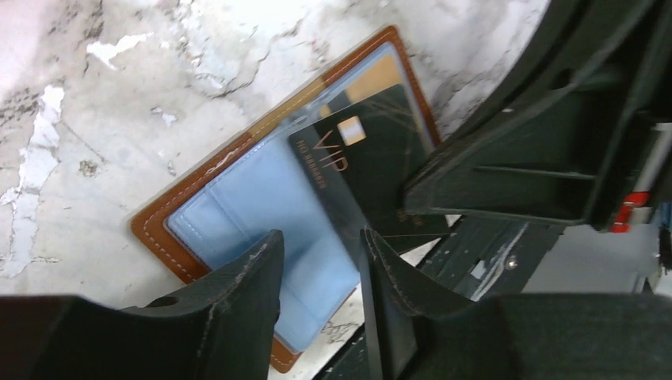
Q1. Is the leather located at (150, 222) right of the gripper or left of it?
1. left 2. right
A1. 1

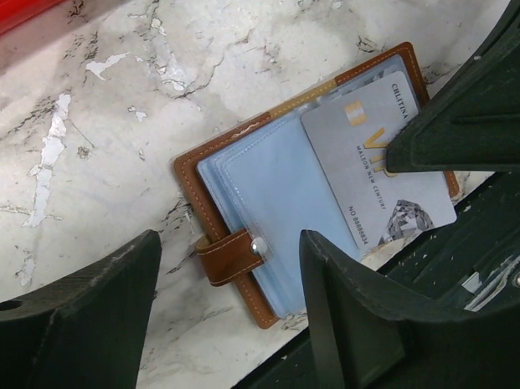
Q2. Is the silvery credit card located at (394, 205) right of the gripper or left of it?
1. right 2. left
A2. 1

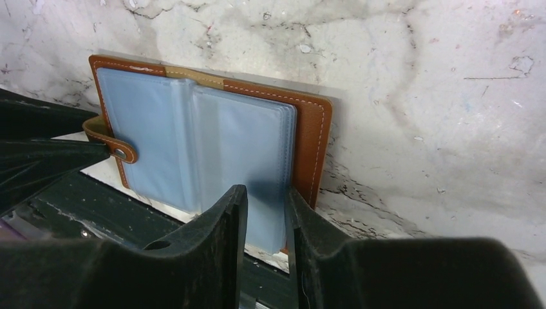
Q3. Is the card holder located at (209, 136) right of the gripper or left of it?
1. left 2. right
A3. 1

